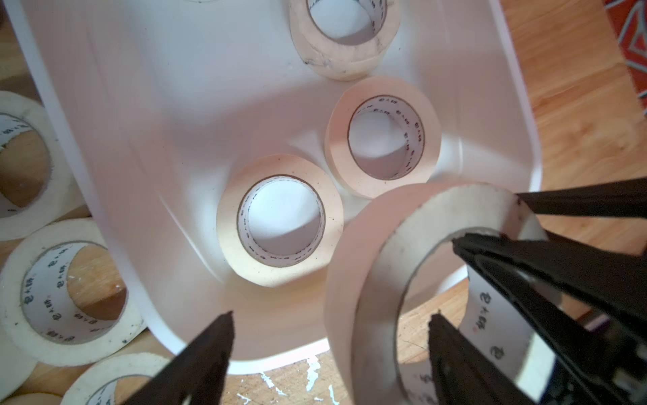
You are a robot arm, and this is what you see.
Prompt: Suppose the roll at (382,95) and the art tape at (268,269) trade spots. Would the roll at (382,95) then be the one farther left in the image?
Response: Yes

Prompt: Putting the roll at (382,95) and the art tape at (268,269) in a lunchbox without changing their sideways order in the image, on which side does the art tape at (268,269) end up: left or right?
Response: Left

